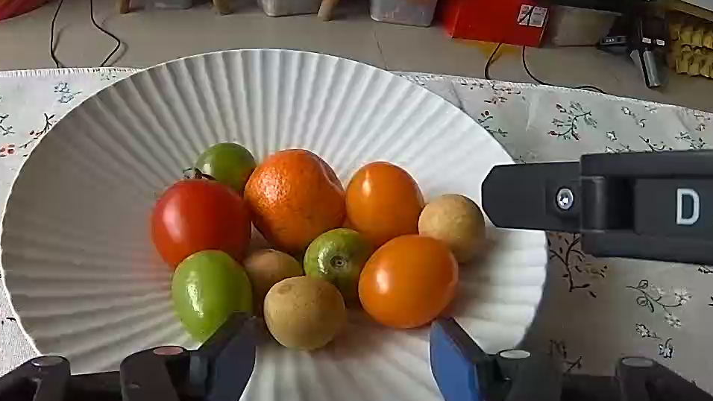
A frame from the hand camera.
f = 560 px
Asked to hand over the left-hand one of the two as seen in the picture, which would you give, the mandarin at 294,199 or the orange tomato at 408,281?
The mandarin.
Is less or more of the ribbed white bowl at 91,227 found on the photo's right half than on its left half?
Less.
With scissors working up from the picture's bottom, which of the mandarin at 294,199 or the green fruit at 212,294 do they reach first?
The green fruit.
